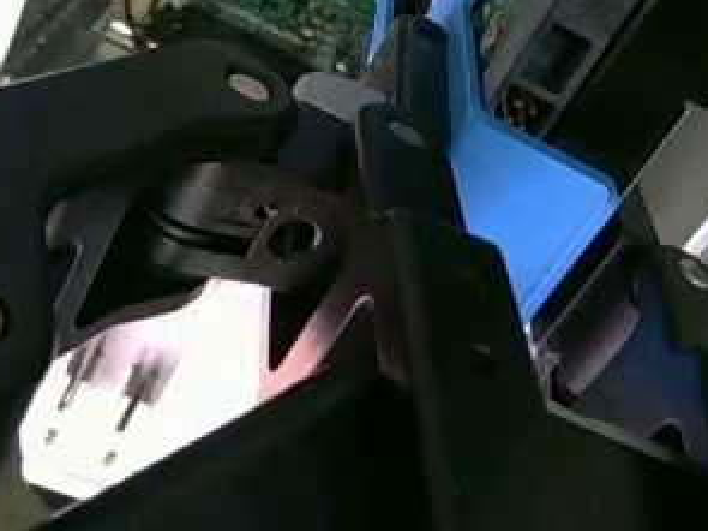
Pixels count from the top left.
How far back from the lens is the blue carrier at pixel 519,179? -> That's 12.8 centimetres.
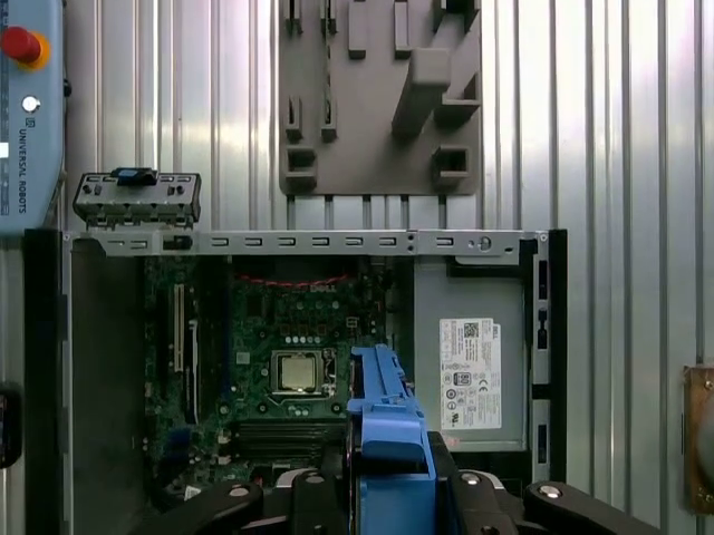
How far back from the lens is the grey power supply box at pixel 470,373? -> That's 30.6 centimetres.
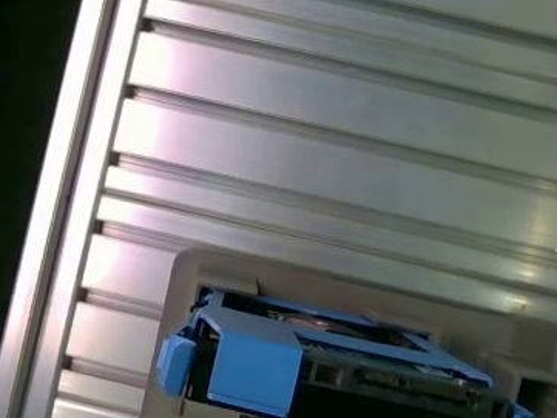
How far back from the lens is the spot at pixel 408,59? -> That's 35.5 centimetres.
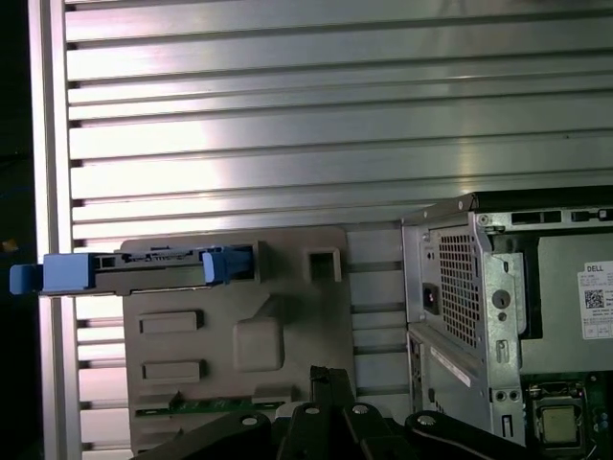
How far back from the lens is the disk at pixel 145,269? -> That's 21.5 centimetres.
